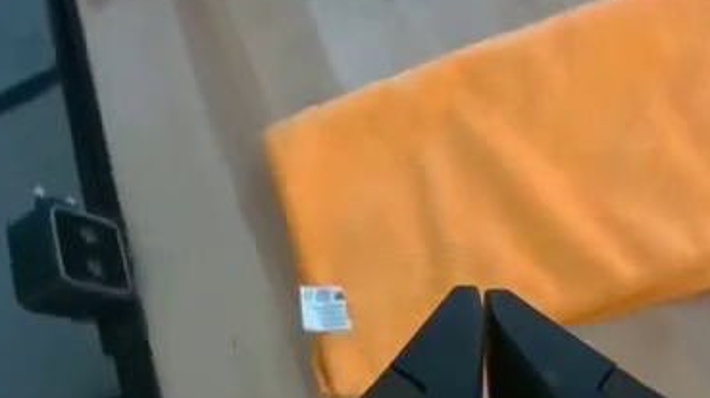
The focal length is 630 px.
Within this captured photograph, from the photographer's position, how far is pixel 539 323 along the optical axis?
87mm

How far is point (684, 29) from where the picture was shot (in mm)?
290

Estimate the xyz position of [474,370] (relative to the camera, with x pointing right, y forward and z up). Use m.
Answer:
(0.014, 0.074, -0.021)

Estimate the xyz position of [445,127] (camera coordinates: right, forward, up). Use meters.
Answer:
(0.046, 0.308, 0.035)

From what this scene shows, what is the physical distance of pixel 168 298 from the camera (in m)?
0.33

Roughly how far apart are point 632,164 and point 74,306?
26.8cm

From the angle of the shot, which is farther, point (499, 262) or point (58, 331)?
point (58, 331)

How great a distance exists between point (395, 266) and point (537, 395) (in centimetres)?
21.7

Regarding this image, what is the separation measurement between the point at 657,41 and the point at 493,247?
13.1 cm

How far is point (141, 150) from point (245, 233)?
0.291 feet

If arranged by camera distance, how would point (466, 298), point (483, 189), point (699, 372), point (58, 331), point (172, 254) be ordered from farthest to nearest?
point (58, 331)
point (172, 254)
point (483, 189)
point (699, 372)
point (466, 298)

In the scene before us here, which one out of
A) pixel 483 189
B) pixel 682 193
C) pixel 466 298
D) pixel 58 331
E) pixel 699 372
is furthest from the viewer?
pixel 58 331

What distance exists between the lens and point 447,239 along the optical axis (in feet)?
0.95

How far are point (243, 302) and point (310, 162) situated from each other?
7.7 cm

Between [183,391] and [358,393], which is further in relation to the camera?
[183,391]

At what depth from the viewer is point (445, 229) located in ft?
0.96

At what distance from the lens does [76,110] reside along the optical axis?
40.1cm

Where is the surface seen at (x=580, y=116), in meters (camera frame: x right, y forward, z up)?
(0.109, 0.291, 0.040)

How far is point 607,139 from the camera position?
0.28 meters

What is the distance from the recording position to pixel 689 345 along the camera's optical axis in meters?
0.24

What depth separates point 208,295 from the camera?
1.069 feet

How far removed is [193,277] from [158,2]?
18.7 cm

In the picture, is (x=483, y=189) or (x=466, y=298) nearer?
(x=466, y=298)
